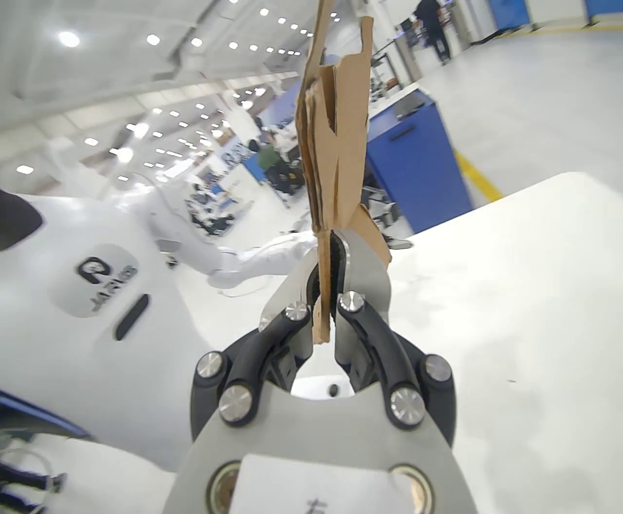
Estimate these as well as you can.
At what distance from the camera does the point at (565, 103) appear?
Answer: Around 1.87 metres.
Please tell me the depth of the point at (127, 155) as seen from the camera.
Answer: Around 4.78 metres.
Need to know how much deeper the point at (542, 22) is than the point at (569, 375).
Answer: Around 2.79 metres.
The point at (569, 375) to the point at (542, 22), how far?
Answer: Around 5.55 metres.
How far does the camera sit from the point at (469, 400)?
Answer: Around 0.40 metres.
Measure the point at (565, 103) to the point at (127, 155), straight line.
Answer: Around 6.90 metres.
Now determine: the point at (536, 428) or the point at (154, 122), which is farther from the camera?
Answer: The point at (154, 122).
